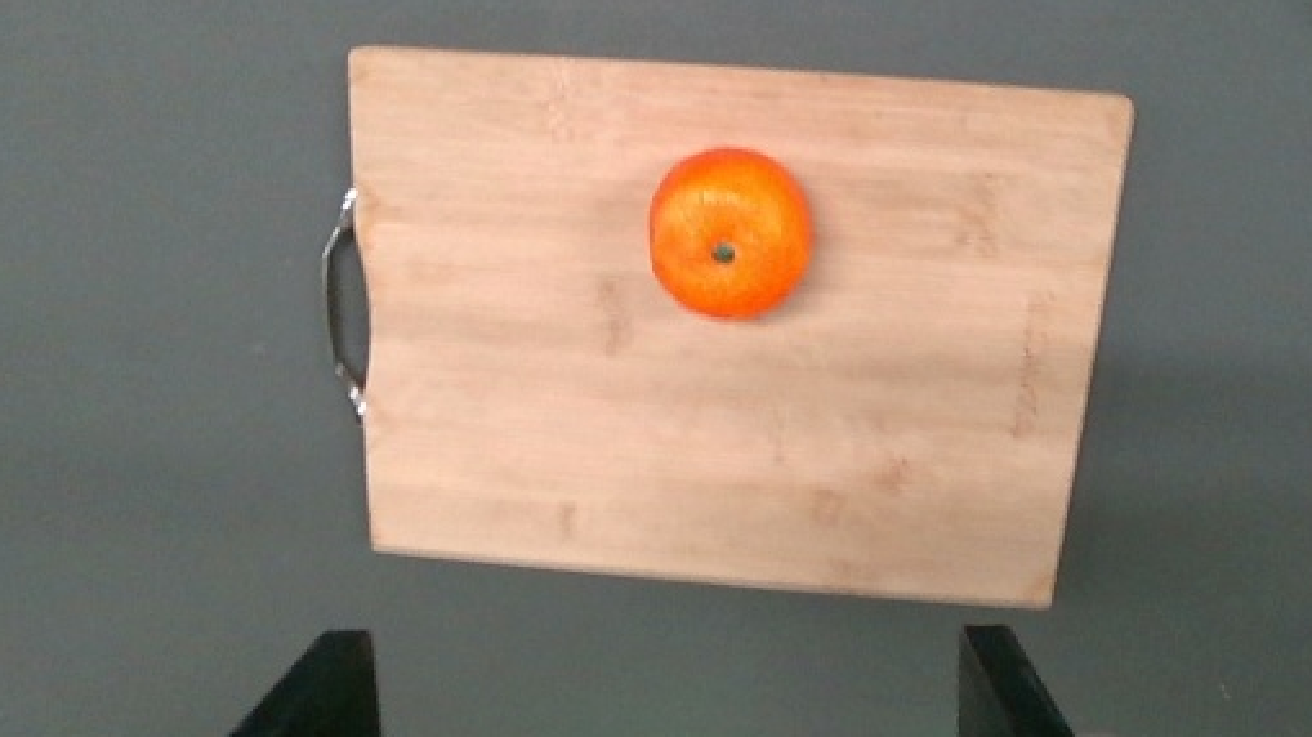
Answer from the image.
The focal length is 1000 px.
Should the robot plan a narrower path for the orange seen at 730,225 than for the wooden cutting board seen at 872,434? yes
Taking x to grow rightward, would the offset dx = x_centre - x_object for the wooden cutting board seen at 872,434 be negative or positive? negative
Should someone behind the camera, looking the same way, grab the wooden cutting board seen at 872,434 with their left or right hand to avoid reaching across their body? right
